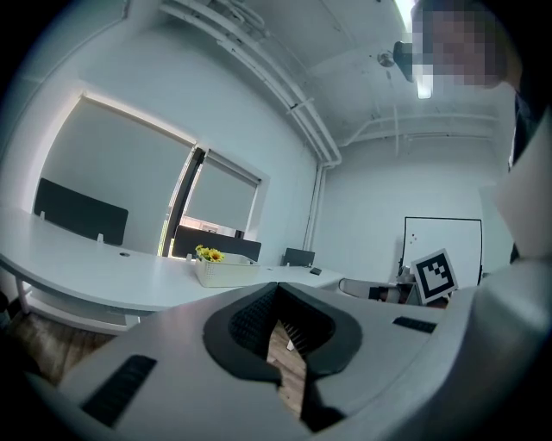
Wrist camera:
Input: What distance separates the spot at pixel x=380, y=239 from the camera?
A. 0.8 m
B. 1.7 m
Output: B
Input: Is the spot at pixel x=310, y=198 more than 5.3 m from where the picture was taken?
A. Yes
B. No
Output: B
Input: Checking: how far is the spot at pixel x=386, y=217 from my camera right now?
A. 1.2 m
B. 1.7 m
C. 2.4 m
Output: B
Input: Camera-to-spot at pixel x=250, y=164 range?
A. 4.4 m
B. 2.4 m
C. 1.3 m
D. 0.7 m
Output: C
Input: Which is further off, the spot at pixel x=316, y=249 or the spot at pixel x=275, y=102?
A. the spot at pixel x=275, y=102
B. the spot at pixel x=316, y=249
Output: B
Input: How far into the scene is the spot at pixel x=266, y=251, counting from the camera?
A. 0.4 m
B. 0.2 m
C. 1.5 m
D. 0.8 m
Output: C
